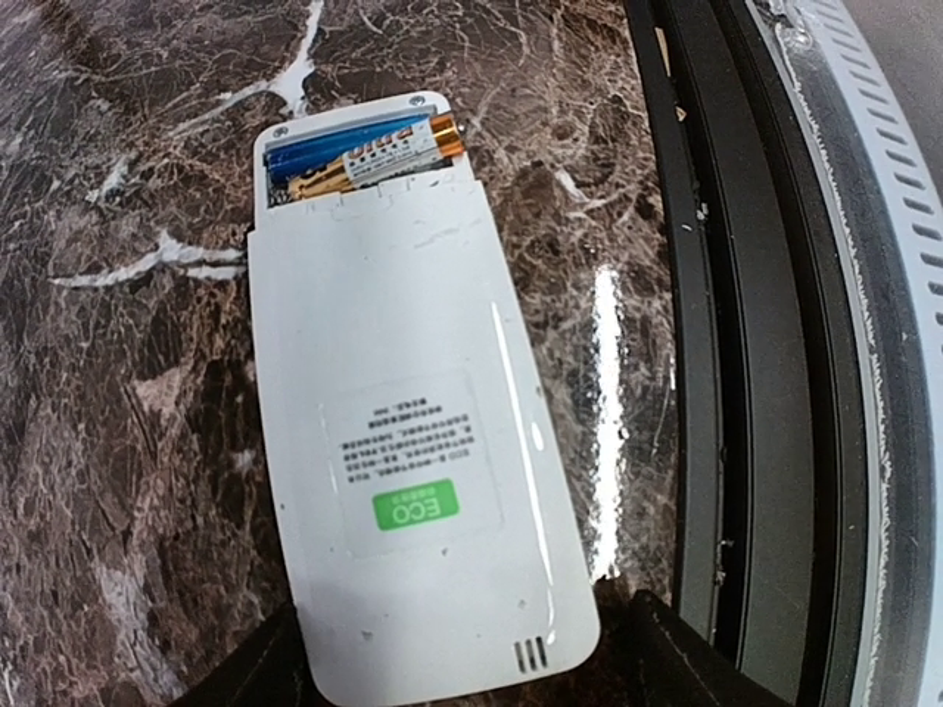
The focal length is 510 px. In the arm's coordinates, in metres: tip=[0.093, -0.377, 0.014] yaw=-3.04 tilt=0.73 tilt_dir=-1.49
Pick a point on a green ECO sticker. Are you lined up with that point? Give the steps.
Green ECO sticker: at (430, 501)
Where the gripper would land if lowered straight down: (471, 623)
Gap right in the picture ≈ -0.007 m
Gap up in the picture ≈ 0.025 m
Picture right, in the arm's axes = (cos(yaw), sin(yaw)) = (cos(-3.04), sin(-3.04)) = (-0.995, -0.101)
Picture up, in the arm's axes = (-sin(yaw), cos(yaw)) = (0.101, -0.995)
Move = gap right × picture right + gap up × picture up = -0.007 × (-0.995, -0.101) + 0.025 × (0.101, -0.995) = (0.009, -0.024) m
Target = tip + move = (0.093, -0.377) + (0.009, -0.024) = (0.102, -0.401) m
Distance to move = √(0.009² + (-0.024)²) = 0.026 m
Lined up (within 0.02 m)? 0.026 ≥ 0.02, so no
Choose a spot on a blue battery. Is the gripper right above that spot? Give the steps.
Blue battery: at (292, 161)
Where the gripper would land if lowered straight down: (471, 623)
Gap right in the picture ≈ -0.042 m
Gap up in the picture ≈ 0.104 m
Picture right, in the arm's axes = (cos(yaw), sin(yaw)) = (cos(-3.04), sin(-3.04)) = (-0.995, -0.101)
Picture up, in the arm's axes = (-sin(yaw), cos(yaw)) = (0.101, -0.995)
Move = gap right × picture right + gap up × picture up = -0.042 × (-0.995, -0.101) + 0.104 × (0.101, -0.995) = (0.052, -0.099) m
Target = tip + move = (0.093, -0.377) + (0.052, -0.099) = (0.145, -0.476) m
Distance to move = √(0.052² + (-0.099)²) = 0.112 m
Lined up (within 0.02 m)? 0.112 ≥ 0.02, so no
